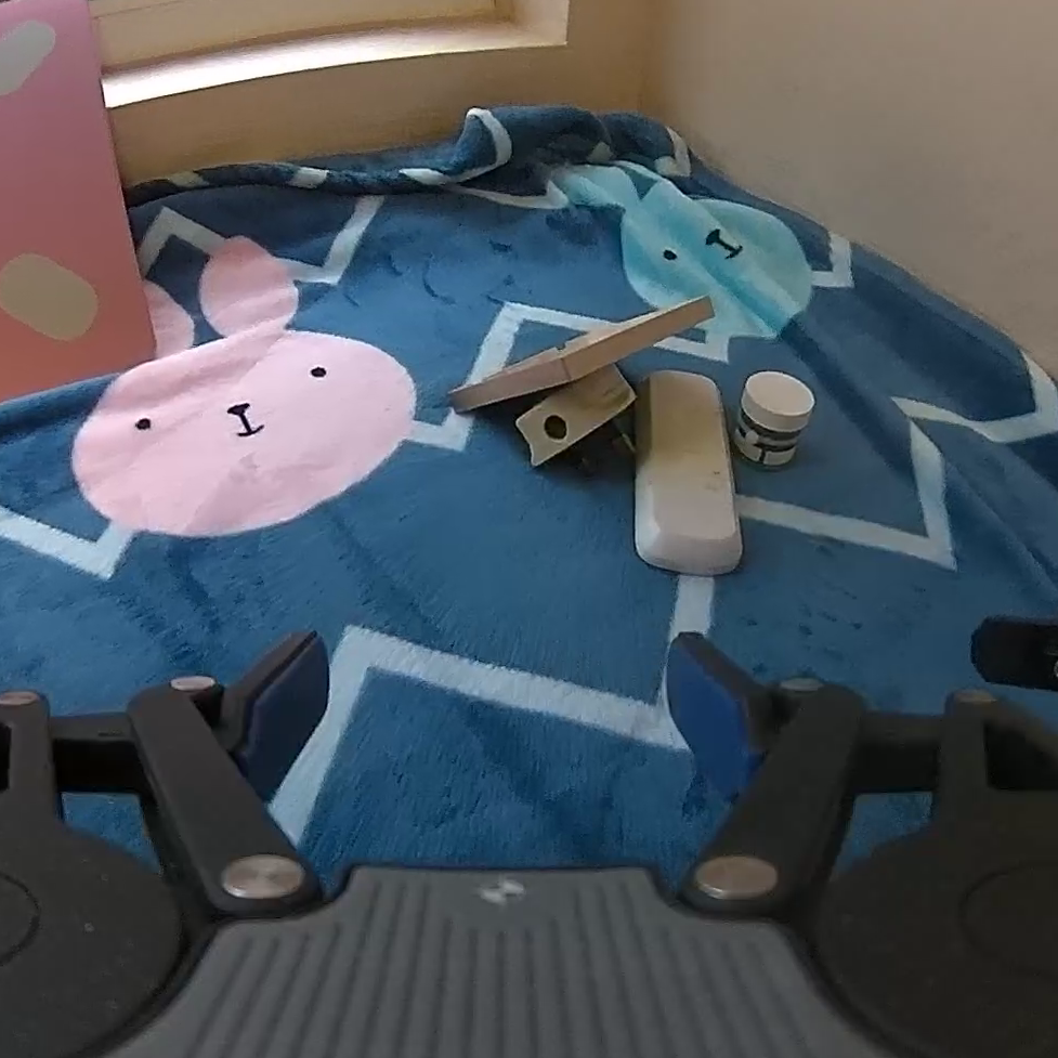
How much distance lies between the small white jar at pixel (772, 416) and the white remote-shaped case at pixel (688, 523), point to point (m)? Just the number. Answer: 0.066
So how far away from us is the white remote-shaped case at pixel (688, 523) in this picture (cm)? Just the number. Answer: 29.5
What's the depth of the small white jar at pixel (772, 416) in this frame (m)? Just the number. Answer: 0.323
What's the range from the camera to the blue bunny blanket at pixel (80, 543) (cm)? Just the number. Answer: 28.1
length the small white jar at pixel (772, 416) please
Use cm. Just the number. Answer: 4.2
